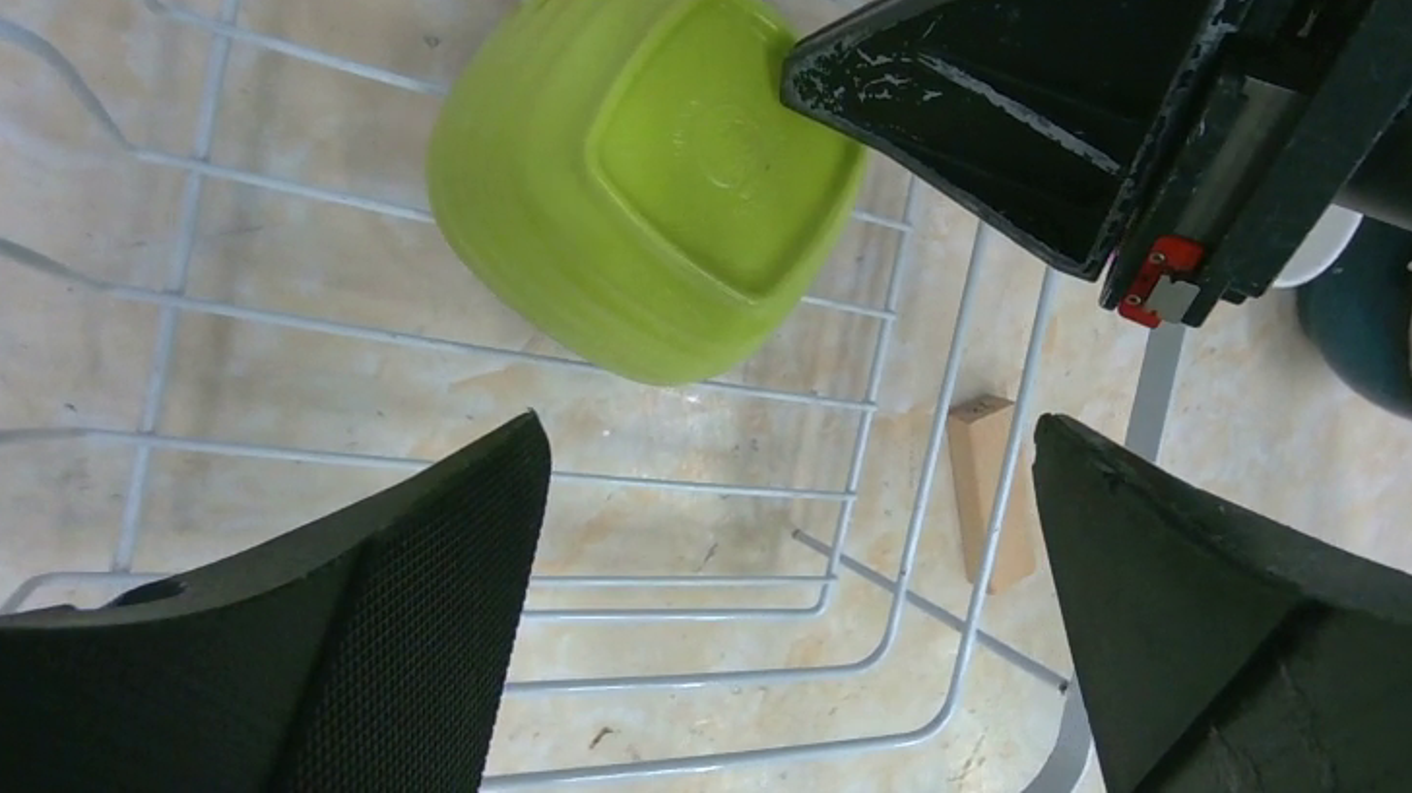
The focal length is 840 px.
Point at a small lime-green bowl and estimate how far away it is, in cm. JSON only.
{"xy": [642, 196], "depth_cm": 17.7}
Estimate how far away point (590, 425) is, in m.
0.255
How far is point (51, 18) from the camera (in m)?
0.181
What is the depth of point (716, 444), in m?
0.277
